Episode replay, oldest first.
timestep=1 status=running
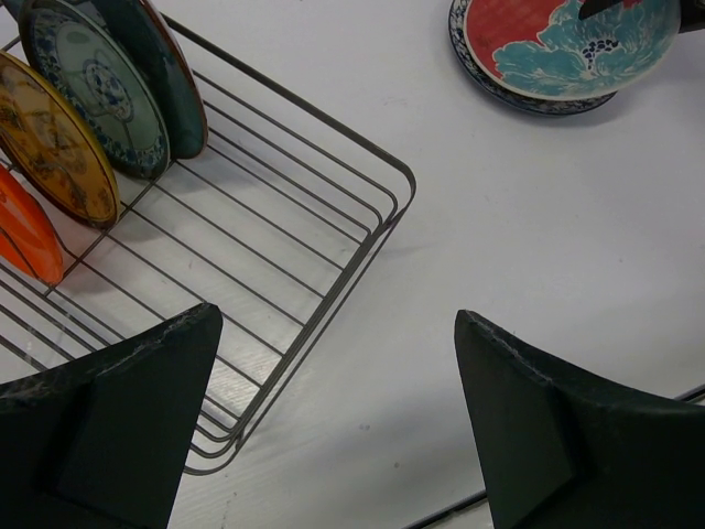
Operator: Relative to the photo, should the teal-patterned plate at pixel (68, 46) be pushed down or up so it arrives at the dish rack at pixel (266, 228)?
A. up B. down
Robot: B. down
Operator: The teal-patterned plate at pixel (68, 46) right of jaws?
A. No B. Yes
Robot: A. No
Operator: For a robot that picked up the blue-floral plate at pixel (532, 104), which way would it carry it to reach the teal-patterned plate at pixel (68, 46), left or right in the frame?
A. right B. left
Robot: B. left
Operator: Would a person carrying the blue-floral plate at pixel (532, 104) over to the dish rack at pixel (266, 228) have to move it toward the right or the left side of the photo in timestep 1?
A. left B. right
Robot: A. left
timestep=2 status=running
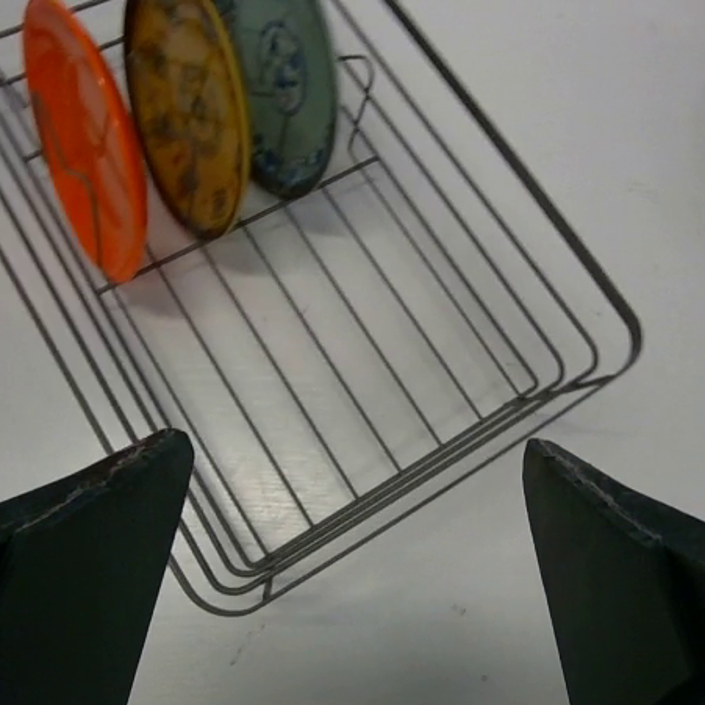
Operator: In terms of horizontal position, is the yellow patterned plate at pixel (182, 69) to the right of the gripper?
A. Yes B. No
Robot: B. No
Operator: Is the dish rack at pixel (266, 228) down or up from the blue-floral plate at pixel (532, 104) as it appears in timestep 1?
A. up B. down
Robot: B. down
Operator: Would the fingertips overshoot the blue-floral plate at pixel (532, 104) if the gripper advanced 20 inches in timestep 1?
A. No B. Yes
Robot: B. Yes
